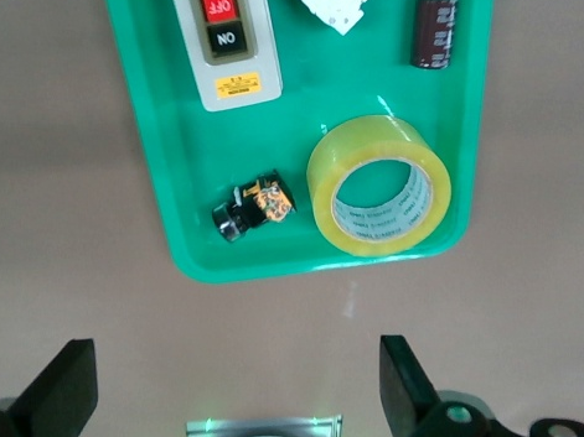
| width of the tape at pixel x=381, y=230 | 10.5 centimetres |
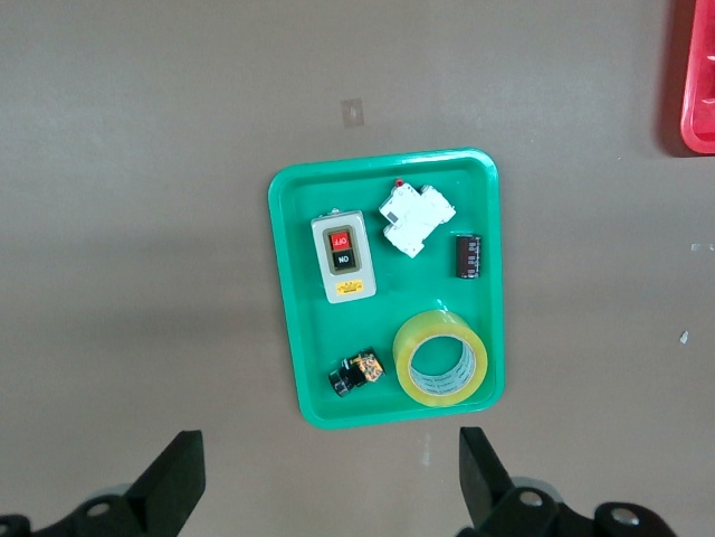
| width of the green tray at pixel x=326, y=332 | 26.2 centimetres |
